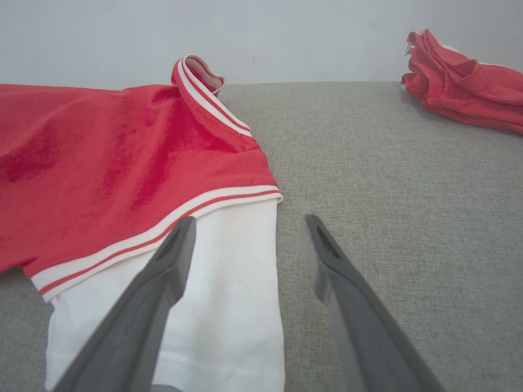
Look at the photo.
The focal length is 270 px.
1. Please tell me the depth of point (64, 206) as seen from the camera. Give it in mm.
183
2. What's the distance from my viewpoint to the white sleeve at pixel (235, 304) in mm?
134
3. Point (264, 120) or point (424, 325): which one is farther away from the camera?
point (264, 120)
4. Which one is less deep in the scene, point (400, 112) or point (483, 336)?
point (483, 336)
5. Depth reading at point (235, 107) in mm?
314
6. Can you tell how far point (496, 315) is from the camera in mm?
122
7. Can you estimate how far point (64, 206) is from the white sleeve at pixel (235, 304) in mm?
145
